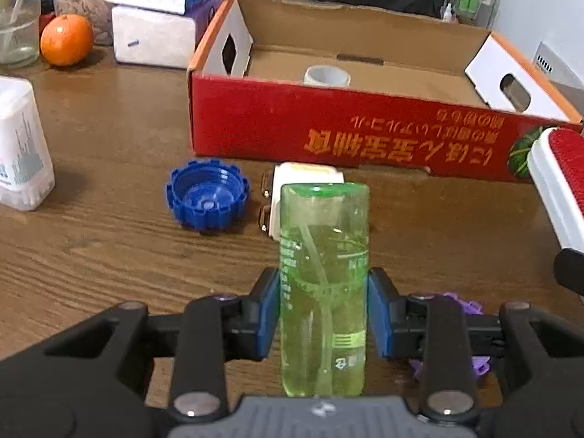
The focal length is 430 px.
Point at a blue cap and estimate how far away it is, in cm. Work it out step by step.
Position in the image: (208, 194)
Endpoints: (166, 197), (250, 194)
Size in the image = √((250 - 166)² + (197 - 194)²) = 84 px
Actual size ≈ 5.4 cm
Depth = focal length · actual size / size in the image = 430 · 5.4 / 84 = 27.6 cm
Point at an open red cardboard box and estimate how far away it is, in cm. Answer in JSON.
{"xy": [358, 134], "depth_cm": 31.8}
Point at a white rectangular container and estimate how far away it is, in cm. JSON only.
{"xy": [3, 142], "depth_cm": 21.4}
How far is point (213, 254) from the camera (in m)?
0.25
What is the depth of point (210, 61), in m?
0.32
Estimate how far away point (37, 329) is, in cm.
18.6
